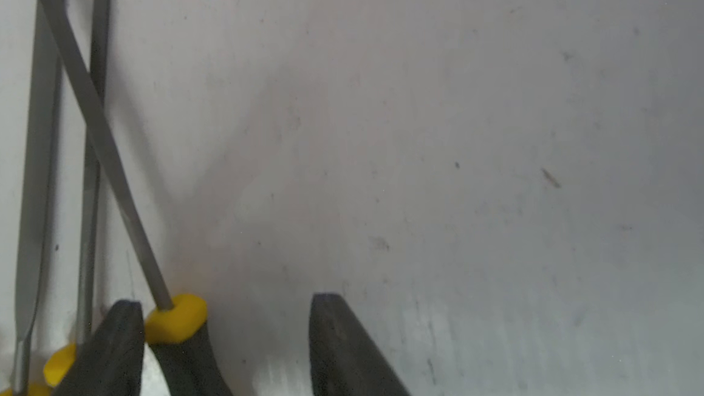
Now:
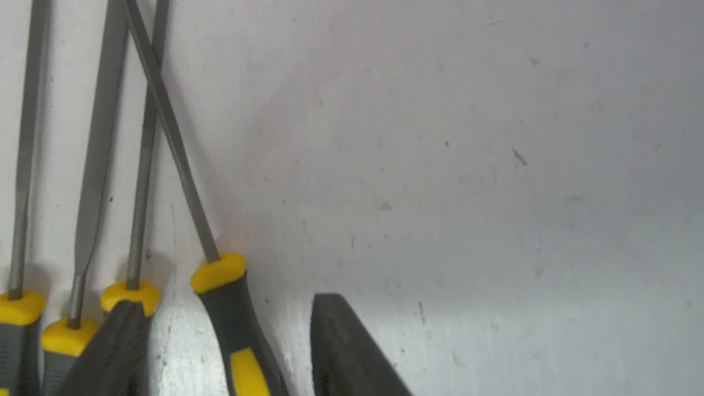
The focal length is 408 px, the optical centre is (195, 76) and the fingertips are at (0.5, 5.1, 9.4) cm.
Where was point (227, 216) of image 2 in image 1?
[191, 263]
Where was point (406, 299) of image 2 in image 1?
[413, 355]
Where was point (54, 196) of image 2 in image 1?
out of view
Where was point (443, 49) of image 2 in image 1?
[448, 47]
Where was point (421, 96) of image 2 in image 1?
[423, 108]
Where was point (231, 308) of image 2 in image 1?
[190, 361]
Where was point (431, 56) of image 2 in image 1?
[434, 57]
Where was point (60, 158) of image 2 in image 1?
out of view
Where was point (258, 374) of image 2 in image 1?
out of view
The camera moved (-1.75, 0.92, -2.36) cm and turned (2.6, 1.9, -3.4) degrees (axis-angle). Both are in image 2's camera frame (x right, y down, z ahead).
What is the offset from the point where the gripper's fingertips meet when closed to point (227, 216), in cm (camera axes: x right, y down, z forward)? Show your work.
Match in image 1: (191, 263)
Lens distortion: small
Corrected for the turn = (191, 263) rotated by (-2.6, -1.9, 3.4) degrees = (165, 285)
Parallax in y = 285 − 216 = 69 px
Pixels from centre = 285 − 76 = 209 px
Depth = (focal length × move down − pixels from centre × move ahead) ÷ parallax = (408 × 0.92 − 209 × (-2.36)) ÷ 69 = (375.36 − (-493.24)) ÷ 69 = 868.6 ÷ 69 = 12.6 cm
Right of the camera ≈ 1.0 cm
Down from the camera ≈ 4.0 cm
Offset = (right, down, depth) − fingertips = (1.0, 4.0, 12.6) − (0.5, 5.1, 9.4) = (0.5, -1.1, 3.2) cm
Is that point where the fingertips would close? no
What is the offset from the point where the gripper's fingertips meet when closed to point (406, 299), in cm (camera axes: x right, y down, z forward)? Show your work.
Match in image 1: (413, 355)
Lens distortion: small
Corrected for the turn = (413, 355) rotated by (-2.6, -1.9, 3.4) degrees = (385, 391)
Parallax in y = 391 − 299 = 92 px
Pixels from centre = 391 − 76 = 315 px
Depth = (focal length × move down − pixels from centre × move ahead) ÷ parallax = (408 × 0.92 − 315 × (-2.36)) ÷ 92 = (375.36 − (-743.4)) ÷ 92 = 1118.76 ÷ 92 = 12.2 cm
Right of the camera ≈ 6.3 cm
Down from the camera ≈ 6.2 cm
Offset = (right, down, depth) − fingertips = (6.3, 6.2, 12.2) − (0.5, 5.1, 9.4) = (5.8, 1.1, 2.8) cm
Is that point where the fingertips would close? no
